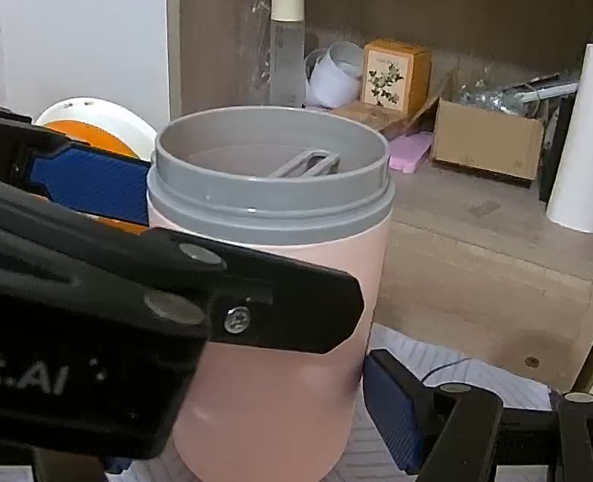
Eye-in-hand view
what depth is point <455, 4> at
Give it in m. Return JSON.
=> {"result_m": 0.667}
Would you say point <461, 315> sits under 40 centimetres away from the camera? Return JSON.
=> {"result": false}
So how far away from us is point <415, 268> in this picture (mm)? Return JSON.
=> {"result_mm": 526}
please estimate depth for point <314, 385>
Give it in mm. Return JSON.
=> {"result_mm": 126}
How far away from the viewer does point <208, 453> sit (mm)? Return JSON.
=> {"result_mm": 140}
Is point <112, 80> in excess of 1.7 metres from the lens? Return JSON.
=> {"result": false}
